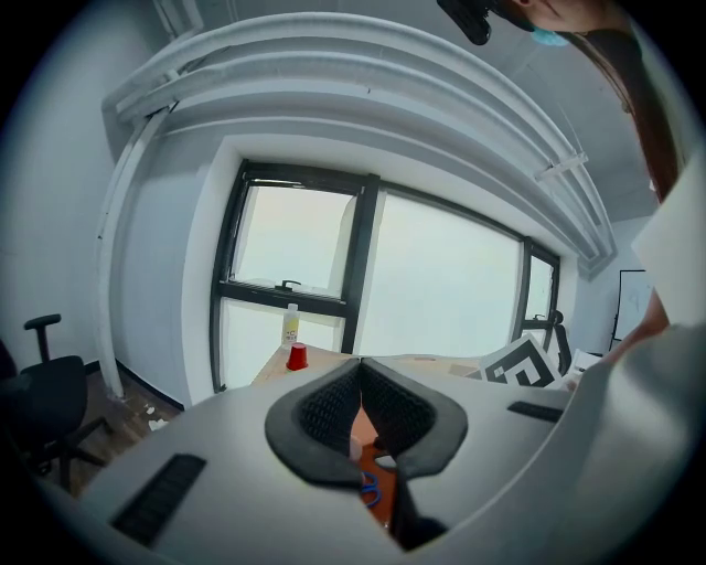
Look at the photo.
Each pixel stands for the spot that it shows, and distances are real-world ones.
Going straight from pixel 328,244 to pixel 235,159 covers 86 cm.
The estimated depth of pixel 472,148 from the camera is 76 cm.
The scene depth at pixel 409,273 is 112 cm.
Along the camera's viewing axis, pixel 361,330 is 107 cm out.
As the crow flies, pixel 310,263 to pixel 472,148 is 130 cm.
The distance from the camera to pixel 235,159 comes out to 81 cm.
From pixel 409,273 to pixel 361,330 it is 51 cm.
